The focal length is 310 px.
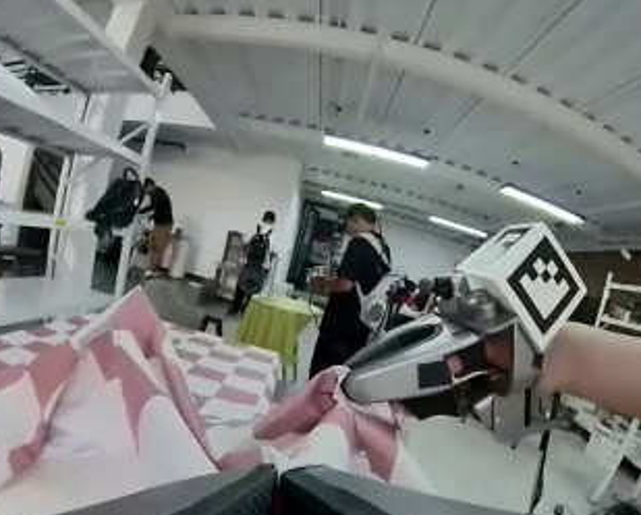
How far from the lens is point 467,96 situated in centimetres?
271.8

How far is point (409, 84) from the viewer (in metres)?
2.813

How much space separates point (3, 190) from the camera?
264.9 centimetres

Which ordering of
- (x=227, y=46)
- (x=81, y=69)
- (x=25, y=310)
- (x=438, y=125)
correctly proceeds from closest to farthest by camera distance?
(x=25, y=310)
(x=81, y=69)
(x=227, y=46)
(x=438, y=125)

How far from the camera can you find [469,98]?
2.738 meters

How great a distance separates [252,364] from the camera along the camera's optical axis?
0.784m

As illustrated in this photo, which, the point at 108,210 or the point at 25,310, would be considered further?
the point at 108,210

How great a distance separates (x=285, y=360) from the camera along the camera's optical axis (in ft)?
7.116

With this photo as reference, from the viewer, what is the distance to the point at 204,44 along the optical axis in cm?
267.8

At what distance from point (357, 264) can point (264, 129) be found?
316.5cm

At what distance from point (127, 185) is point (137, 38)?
3.990 ft

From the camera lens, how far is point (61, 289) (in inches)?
57.61

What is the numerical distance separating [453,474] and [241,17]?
3.684 metres

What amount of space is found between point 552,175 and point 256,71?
361.6cm

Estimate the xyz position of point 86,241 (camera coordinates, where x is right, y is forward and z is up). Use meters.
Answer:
(-1.584, 1.802, 0.157)

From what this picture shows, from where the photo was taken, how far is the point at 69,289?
1.526 meters

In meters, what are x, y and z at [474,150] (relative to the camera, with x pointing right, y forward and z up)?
(1.877, 3.718, 1.329)

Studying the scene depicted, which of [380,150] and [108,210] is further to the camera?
[380,150]

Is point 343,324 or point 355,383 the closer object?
point 355,383

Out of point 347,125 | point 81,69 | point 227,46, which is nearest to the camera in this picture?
point 81,69

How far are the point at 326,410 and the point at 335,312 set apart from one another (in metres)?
1.690

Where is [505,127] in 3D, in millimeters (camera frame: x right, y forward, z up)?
(1884, 2999, 1350)

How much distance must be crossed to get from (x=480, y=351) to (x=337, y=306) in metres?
1.704
